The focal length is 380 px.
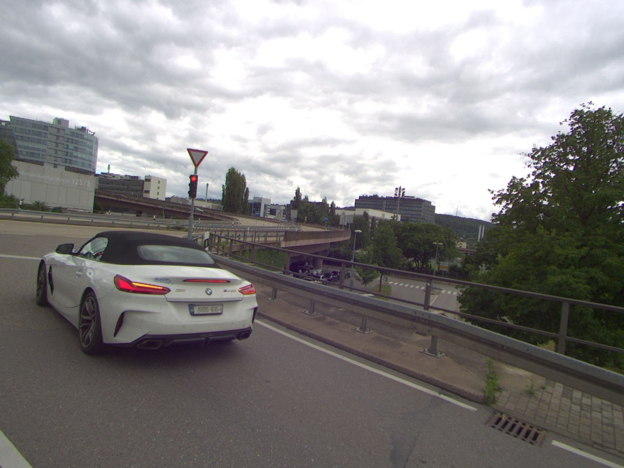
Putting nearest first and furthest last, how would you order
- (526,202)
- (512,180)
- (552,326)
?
(552,326), (526,202), (512,180)

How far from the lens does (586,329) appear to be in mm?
12712

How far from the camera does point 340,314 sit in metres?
7.75

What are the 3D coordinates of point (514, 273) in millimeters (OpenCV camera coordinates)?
(7730, 1467, 14504)

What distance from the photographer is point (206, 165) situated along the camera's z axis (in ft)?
52.6

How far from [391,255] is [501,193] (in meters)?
39.6

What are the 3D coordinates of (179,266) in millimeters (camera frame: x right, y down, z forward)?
(-1562, 366, 4576)

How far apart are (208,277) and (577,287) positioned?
11.9 m

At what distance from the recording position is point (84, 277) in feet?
15.0

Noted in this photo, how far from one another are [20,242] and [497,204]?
750 inches

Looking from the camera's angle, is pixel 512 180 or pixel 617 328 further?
pixel 512 180

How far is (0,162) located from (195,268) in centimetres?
8623

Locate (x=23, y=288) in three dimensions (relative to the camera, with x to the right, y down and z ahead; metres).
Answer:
(-5.22, 0.95, 7.06)

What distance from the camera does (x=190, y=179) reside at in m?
15.7

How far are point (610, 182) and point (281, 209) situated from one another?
2111 inches

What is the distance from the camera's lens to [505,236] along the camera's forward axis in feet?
55.7

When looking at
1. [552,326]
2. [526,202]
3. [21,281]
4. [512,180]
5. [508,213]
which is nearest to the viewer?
[21,281]

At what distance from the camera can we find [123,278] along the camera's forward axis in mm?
4003

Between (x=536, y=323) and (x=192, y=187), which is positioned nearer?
(x=536, y=323)

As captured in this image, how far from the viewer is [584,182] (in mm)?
14265

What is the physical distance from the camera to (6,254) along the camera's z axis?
36.0 feet

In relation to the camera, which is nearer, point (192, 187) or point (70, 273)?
point (70, 273)

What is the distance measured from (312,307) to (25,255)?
9.08m
